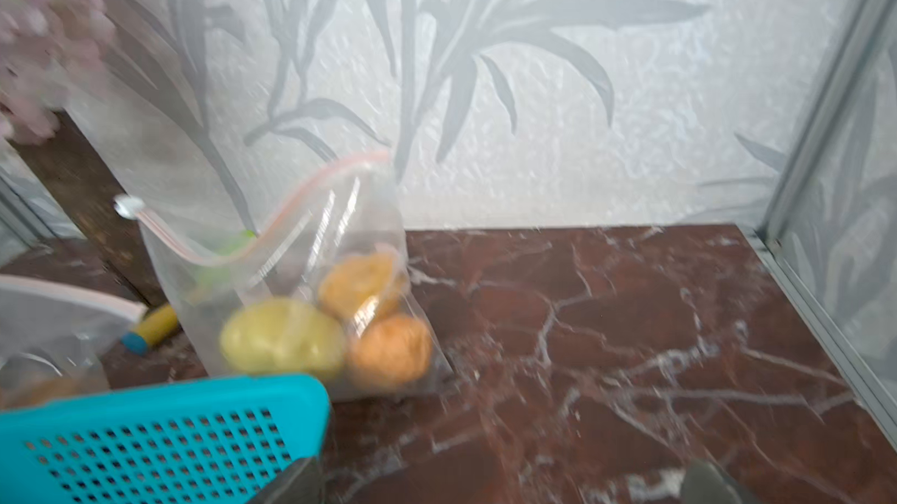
Q: Quick one: in the hand's frame, is the perforated teal basket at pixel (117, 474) up or down from the tool line, and how far?
A: down by 16.1 cm
Q: How far does the arm still need to advance before the fingertips are even with the perforated teal basket?
A: 11.2 cm
Q: In image terms, is the perforated teal basket left of the end effector?
A: yes
